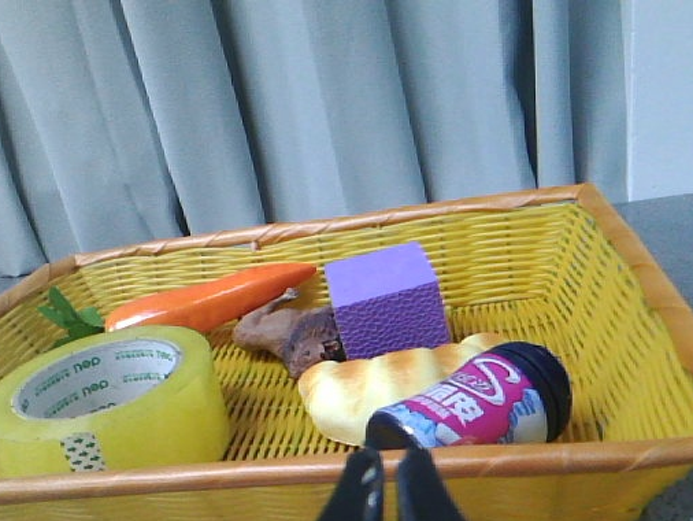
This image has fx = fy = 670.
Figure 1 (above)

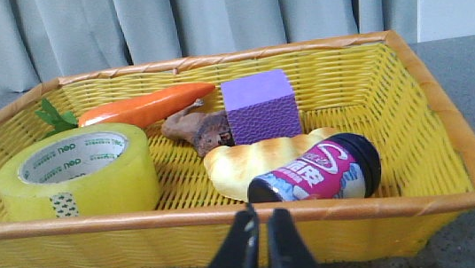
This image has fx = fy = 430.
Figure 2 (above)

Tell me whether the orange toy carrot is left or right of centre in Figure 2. left
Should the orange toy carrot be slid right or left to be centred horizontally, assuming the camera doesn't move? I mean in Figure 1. right
